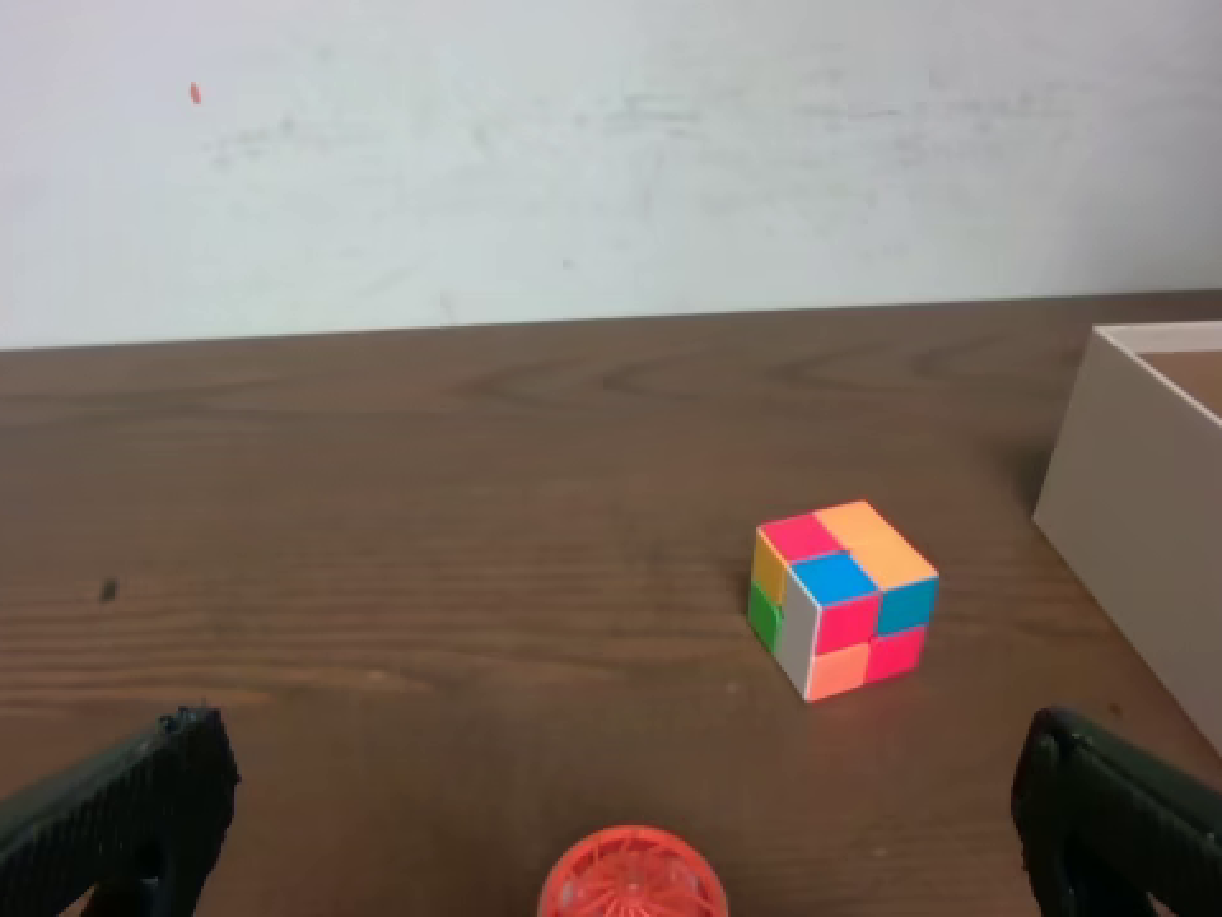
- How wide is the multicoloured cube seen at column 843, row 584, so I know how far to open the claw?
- 7.4 cm
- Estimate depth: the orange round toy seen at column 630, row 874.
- 22.9 cm
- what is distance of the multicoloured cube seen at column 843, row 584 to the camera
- 29.1 cm
